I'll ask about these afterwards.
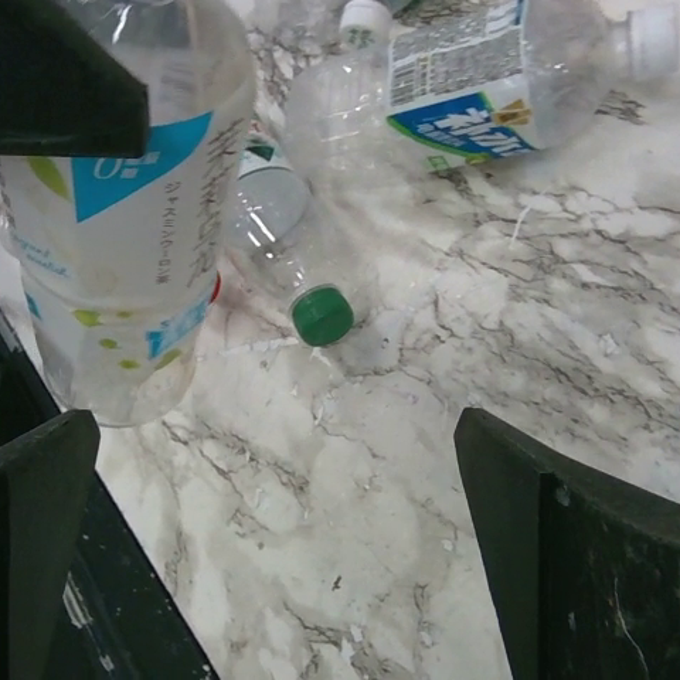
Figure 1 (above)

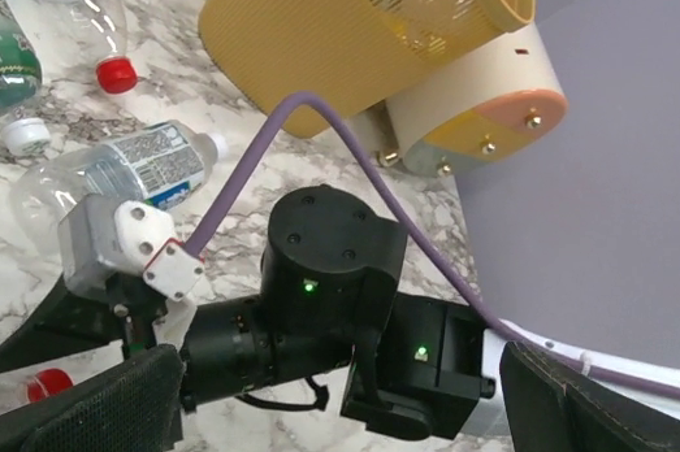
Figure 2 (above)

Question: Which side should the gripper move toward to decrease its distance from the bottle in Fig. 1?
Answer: left

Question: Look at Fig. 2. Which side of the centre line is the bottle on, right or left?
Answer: left

